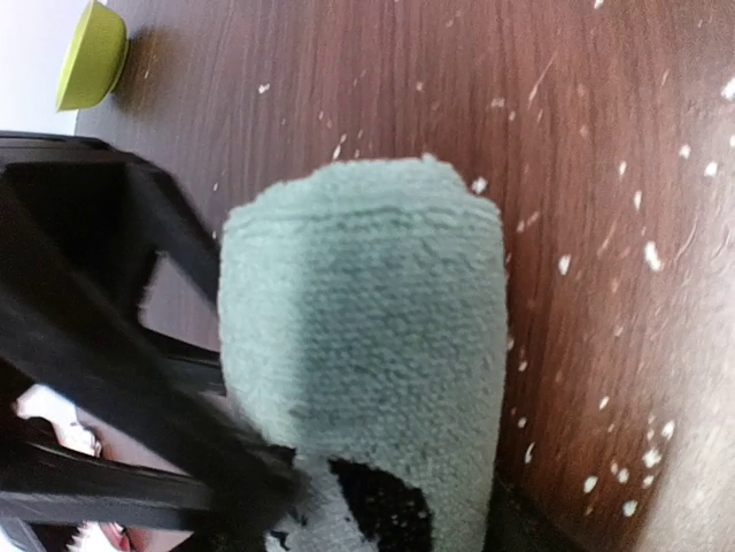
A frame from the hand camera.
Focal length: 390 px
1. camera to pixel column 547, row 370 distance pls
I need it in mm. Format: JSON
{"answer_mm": 86}
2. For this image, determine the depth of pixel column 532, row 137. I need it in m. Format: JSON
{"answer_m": 0.085}
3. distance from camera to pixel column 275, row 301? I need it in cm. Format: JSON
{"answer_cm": 7.0}
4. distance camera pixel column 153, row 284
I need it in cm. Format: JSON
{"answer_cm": 20.4}
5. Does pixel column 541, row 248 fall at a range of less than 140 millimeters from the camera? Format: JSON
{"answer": true}
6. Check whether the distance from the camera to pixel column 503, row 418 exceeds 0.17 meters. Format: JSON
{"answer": false}
